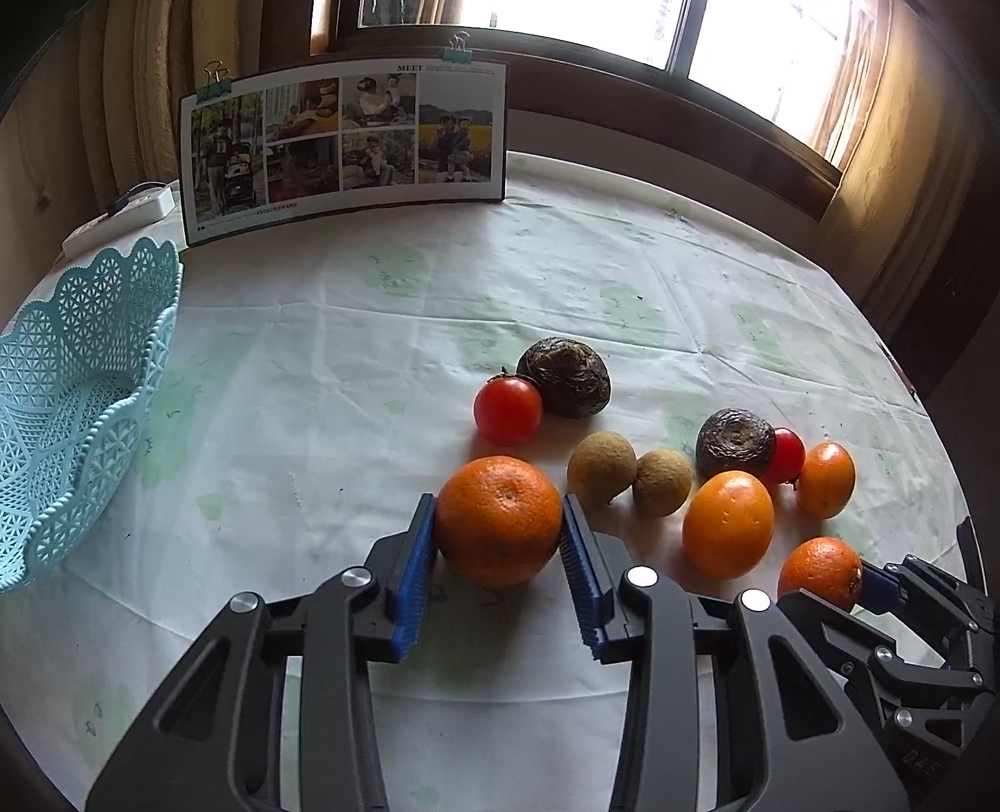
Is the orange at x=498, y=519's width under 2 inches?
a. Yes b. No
a
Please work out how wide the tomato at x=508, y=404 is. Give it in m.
0.026 metres
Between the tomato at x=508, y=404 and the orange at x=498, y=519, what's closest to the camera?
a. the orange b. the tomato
a
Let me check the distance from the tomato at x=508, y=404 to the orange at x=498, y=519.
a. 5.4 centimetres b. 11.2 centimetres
a
